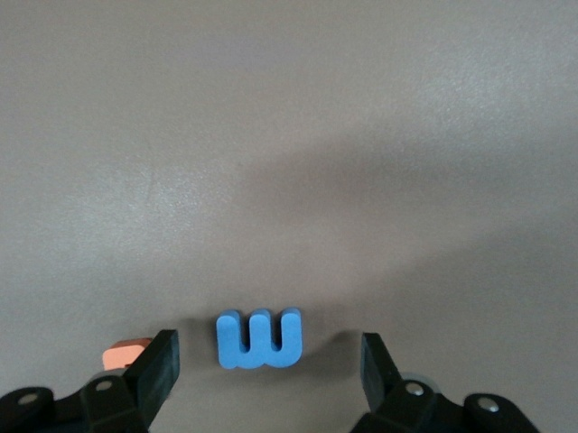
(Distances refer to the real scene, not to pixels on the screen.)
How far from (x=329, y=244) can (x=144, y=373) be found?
8.7cm

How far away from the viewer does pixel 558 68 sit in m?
0.15

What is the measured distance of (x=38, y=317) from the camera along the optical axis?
16.1cm

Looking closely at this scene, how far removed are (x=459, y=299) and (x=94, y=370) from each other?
0.17 meters

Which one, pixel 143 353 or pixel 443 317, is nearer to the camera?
pixel 143 353

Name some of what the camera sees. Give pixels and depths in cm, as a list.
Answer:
- orange letter (127, 353): 15.4 cm

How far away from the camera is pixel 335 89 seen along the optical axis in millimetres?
150

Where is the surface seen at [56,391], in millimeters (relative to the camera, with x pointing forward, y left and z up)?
(164, 111, -81)

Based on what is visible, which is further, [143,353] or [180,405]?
[180,405]

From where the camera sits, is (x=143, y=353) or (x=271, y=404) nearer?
(x=143, y=353)

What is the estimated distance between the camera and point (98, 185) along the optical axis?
0.16 metres

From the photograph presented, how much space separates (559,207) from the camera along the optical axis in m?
0.15

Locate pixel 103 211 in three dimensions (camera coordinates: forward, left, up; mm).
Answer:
(157, 85, 4)

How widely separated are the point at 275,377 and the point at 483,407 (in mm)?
92

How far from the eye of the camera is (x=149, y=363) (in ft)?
0.42

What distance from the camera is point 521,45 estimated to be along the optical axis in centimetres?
14.7

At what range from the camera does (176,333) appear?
0.15 m

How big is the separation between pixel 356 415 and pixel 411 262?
76 millimetres
